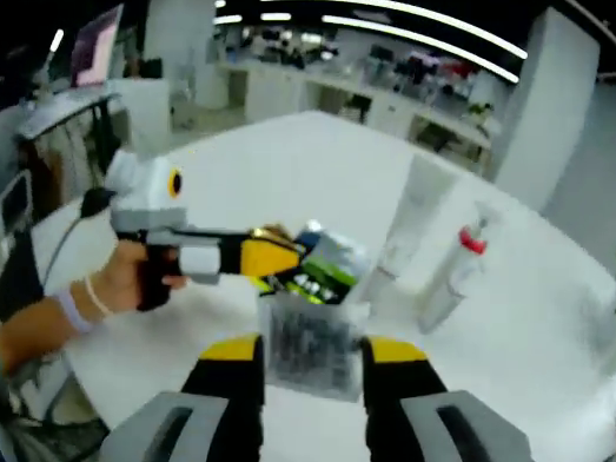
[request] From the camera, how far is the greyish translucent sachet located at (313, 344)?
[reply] 11.2cm
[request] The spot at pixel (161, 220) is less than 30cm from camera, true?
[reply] yep
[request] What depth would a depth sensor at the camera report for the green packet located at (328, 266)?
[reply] 36.0cm
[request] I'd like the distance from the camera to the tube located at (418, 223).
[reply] 28.4cm
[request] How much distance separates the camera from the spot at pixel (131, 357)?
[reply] 20.6cm
